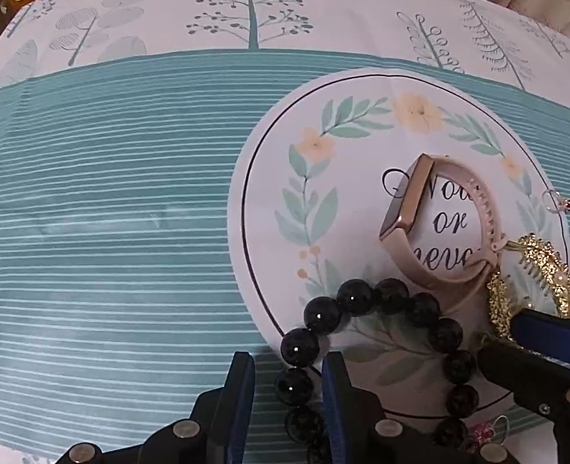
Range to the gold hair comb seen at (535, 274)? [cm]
The gold hair comb seen at (535, 274) has a depth from the camera of 15.9 centimeters.
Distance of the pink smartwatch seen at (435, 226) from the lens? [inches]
From the viewpoint of this photo, the pink smartwatch seen at (435, 226) is 6.5 inches away.
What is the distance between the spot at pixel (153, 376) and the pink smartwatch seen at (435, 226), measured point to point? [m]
As the crow flies, the spot at pixel (153, 376) to the pink smartwatch seen at (435, 226) is 0.149 meters.
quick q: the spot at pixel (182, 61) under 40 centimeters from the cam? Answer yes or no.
yes
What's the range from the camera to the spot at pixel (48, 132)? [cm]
The camera sees the spot at pixel (48, 132) at a depth of 17.1 centimeters.
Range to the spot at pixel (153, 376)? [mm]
Looking through the camera, the spot at pixel (153, 376) is about 129 millimeters away.
